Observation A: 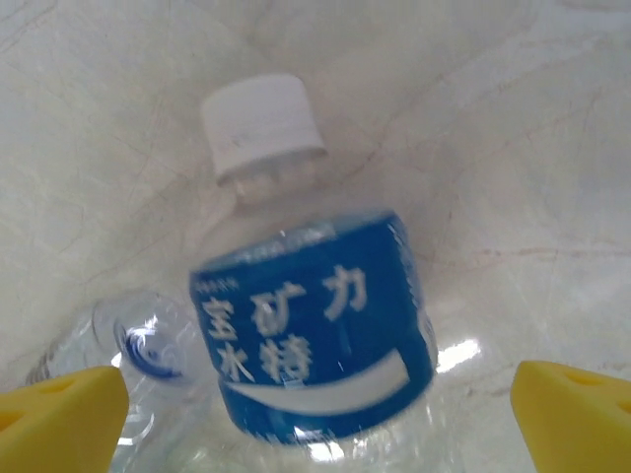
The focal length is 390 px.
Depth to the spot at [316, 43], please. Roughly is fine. 134 millimetres
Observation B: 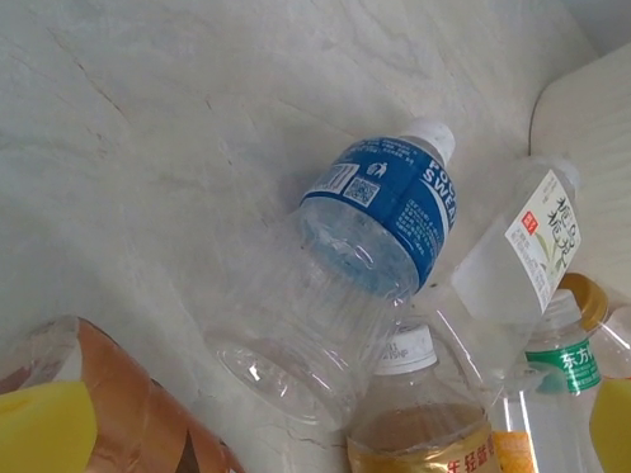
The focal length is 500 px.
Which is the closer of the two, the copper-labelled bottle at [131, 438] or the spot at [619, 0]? The copper-labelled bottle at [131, 438]
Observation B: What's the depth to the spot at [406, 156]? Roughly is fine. 217 millimetres
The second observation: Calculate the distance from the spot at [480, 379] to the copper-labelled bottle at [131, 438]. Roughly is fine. 188 millimetres
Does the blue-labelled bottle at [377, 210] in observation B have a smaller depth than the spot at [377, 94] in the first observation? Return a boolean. False
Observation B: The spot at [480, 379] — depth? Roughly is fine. 261 millimetres
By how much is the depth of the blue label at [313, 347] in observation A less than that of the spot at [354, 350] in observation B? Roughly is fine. 95 millimetres
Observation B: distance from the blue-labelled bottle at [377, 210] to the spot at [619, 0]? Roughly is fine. 446 millimetres
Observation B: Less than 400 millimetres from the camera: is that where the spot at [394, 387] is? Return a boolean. True
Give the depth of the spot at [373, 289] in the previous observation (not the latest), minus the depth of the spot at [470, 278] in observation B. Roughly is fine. -212 millimetres
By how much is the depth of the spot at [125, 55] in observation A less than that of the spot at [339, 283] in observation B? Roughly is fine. 63 millimetres
